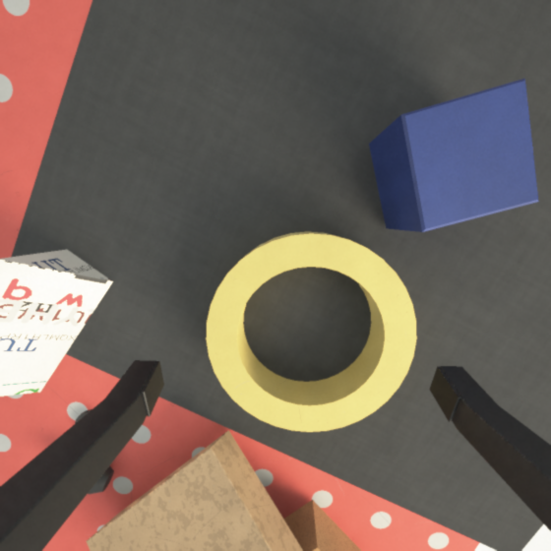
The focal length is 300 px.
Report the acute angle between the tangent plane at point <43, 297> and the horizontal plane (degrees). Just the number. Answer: 53
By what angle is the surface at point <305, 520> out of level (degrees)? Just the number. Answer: 90
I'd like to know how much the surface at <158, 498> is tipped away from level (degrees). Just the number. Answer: 22
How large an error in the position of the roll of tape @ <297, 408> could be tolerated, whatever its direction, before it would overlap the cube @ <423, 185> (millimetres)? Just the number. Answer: 16
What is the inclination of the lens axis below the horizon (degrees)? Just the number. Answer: 79
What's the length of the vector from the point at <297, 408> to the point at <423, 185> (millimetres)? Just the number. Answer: 125
